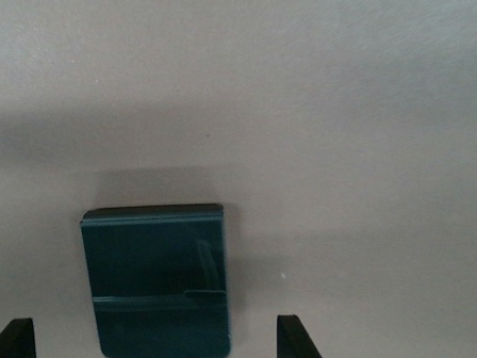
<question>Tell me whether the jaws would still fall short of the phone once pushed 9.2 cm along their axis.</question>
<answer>No</answer>
